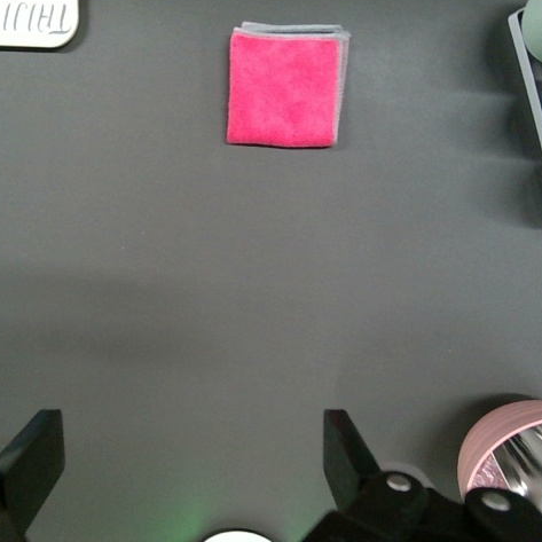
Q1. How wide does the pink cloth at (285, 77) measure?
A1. 12.0 cm

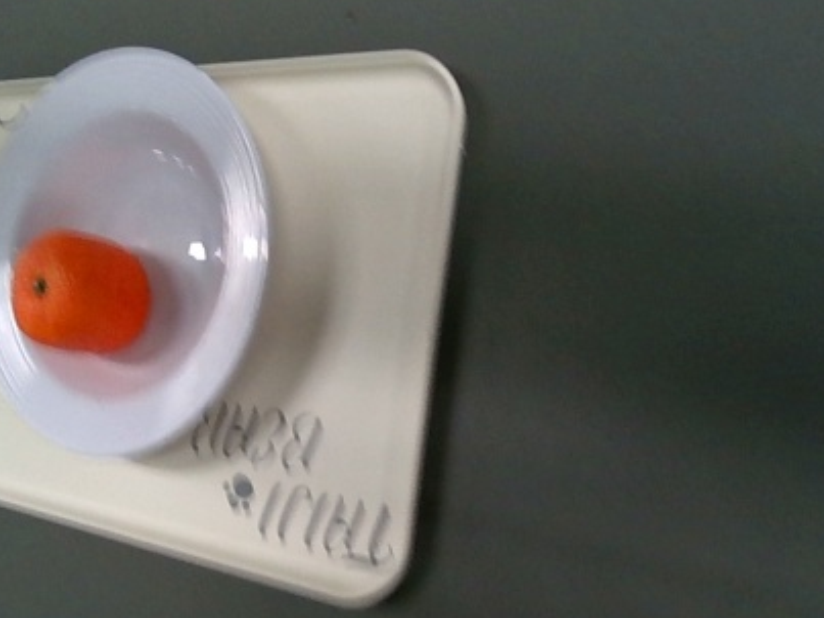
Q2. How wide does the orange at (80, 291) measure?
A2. 7.1 cm

